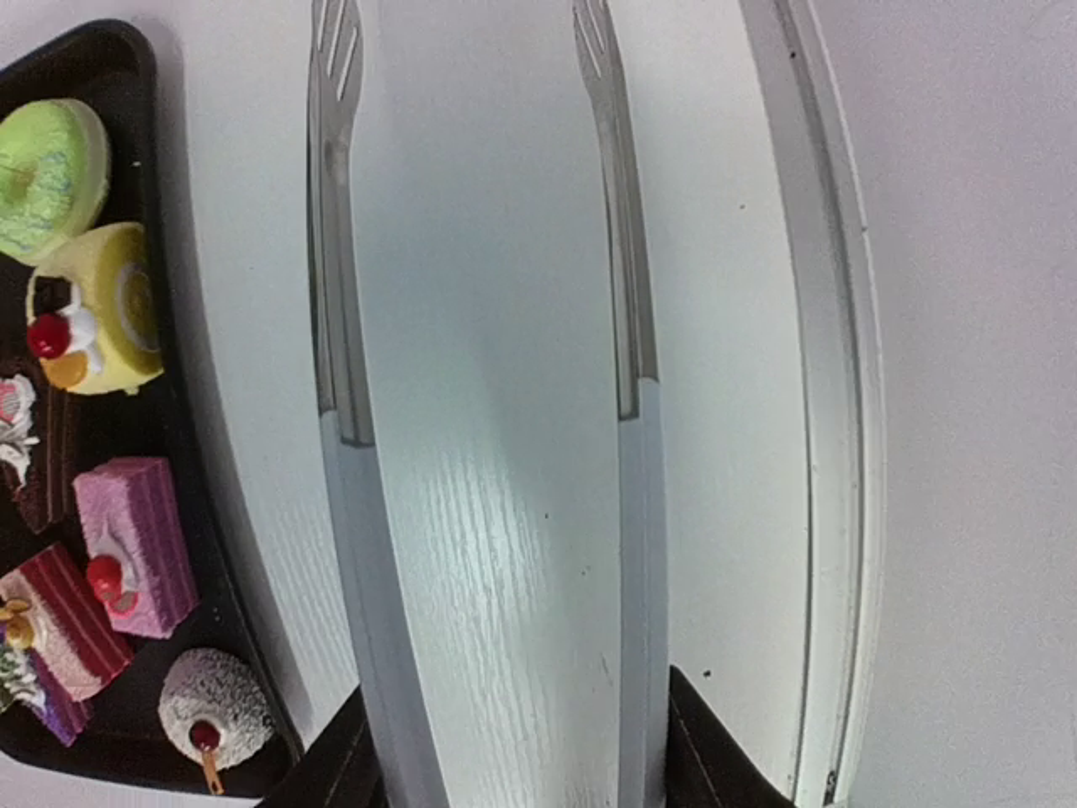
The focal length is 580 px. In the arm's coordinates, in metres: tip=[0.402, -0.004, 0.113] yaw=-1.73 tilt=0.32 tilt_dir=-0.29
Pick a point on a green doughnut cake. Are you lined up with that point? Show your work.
Green doughnut cake: pixel (54, 142)
Spot straight below the gripper: (508, 503)
Offset right in the picture ~ -0.166 m
Offset up in the picture ~ 0.143 m
Picture right, in the arm's axes = (cos(yaw), sin(yaw)) = (cos(-1.73), sin(-1.73)) = (-0.159, -0.987)
Picture up, in the arm's axes = (-sin(yaw), cos(yaw)) = (0.987, -0.159)
Move = offset right * picture right + offset up * picture up = -0.166 * (-0.159, -0.987) + 0.143 * (0.987, -0.159) = (0.168, 0.141) m
Goal = tip + move = (0.402, -0.004) + (0.168, 0.141) = (0.570, 0.137) m
Length of the move = sqrt(0.168**2 + 0.141**2) = 0.219 m
Lined up (within 0.02 m)? 0.219 >= 0.02, so no
